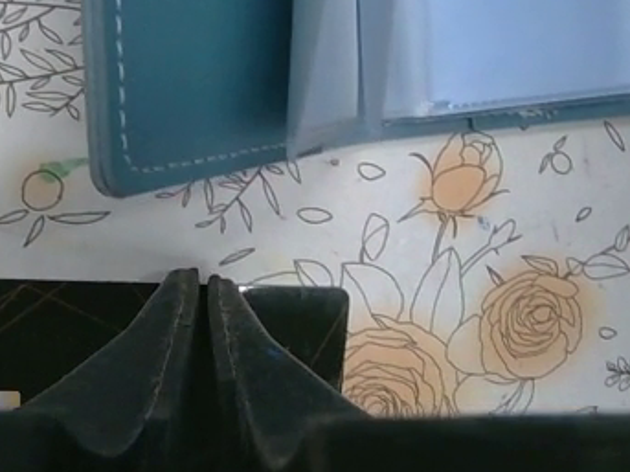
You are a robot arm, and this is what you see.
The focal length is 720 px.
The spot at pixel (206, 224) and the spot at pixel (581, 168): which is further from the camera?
the spot at pixel (581, 168)
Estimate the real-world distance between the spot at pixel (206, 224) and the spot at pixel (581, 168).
~0.087 meters
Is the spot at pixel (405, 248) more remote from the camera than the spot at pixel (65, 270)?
yes
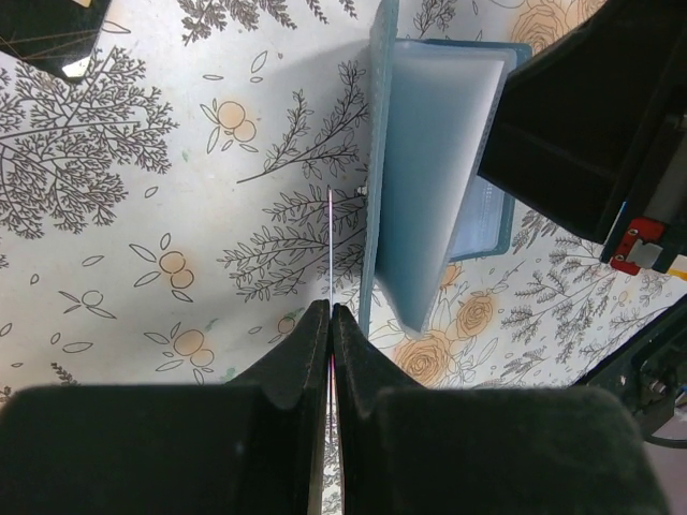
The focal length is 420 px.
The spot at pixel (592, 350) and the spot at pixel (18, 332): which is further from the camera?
the spot at pixel (592, 350)
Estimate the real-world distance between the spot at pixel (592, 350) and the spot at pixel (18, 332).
~0.343 meters
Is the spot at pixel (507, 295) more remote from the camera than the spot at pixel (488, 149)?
yes
